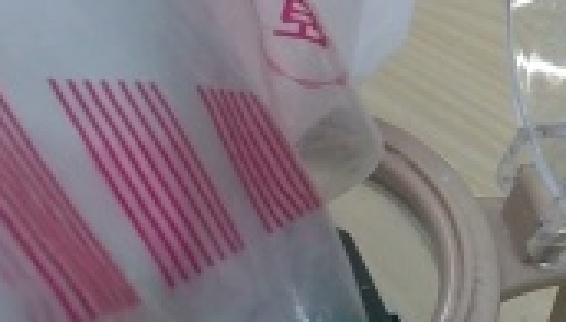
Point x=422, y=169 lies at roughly 12.0 centimetres from the camera.
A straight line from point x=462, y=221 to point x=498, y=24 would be 20.8 centimetres long.
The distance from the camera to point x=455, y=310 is 11.1 centimetres.
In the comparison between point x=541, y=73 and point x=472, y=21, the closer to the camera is point x=541, y=73.
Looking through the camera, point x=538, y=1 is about 12.5 centimetres away.
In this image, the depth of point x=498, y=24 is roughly 31.5 centimetres.
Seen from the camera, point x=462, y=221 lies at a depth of 12.7 centimetres.
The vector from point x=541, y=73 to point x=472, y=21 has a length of 20.1 centimetres.
